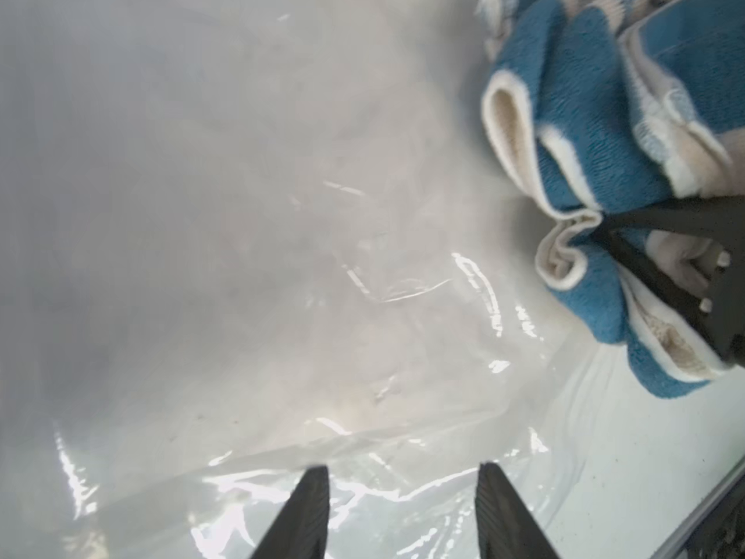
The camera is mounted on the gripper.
Along the tool axis, the folded towel at pixel (596, 89) sits beyond the tool tip by ten centimetres.
In the gripper frame, the vertical correction needed to align with the folded towel at pixel (596, 89) is seven centimetres up.
The lateral offset of the folded towel at pixel (596, 89) from the gripper fingertips is nine centimetres right.
